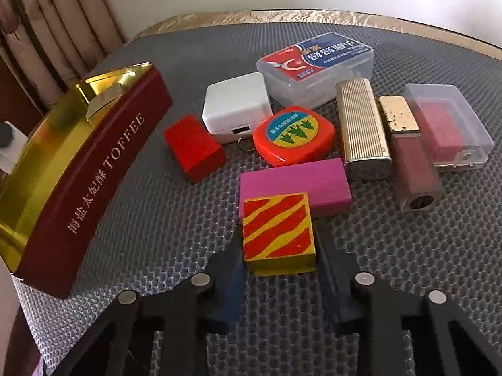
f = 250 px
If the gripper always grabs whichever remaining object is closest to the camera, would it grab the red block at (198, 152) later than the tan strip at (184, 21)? no
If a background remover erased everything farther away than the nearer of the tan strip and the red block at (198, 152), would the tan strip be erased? yes
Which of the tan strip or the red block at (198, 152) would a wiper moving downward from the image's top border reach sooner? the tan strip
